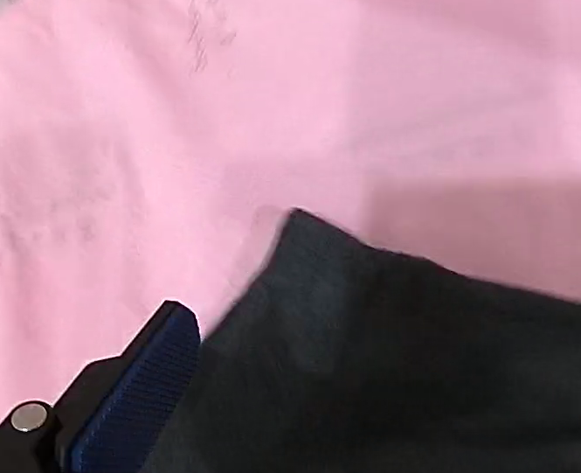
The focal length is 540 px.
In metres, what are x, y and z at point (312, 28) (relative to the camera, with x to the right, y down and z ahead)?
(0.009, -0.113, 0.280)

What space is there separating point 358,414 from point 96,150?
19.5 centimetres

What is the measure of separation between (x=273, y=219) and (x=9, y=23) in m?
0.33

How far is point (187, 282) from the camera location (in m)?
0.23

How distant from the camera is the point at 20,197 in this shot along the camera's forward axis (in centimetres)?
28.5

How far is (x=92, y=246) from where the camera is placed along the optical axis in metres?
0.25

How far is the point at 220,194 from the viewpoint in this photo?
0.24m

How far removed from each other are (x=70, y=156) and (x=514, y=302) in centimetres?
24.0

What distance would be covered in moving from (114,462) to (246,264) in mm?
145

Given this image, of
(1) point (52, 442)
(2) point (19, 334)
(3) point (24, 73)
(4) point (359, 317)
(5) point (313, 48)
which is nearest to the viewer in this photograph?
(1) point (52, 442)

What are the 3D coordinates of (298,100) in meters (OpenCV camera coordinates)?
(0.003, -0.066, 0.259)

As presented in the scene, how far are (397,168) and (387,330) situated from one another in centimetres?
7.2

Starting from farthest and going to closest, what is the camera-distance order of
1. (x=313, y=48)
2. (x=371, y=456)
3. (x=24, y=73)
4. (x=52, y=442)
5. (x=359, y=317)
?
(x=24, y=73)
(x=313, y=48)
(x=359, y=317)
(x=371, y=456)
(x=52, y=442)

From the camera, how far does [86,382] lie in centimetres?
9.1

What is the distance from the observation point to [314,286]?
204 millimetres

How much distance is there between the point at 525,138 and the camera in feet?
0.69

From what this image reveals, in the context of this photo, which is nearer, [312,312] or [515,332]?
[515,332]

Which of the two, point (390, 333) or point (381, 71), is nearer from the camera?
point (390, 333)

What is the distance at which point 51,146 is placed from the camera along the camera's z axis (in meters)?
0.30

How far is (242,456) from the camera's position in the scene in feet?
0.61

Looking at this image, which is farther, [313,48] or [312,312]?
[313,48]

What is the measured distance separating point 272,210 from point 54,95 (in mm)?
184

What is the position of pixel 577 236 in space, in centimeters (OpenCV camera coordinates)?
(10.8, 0.3, 18.6)
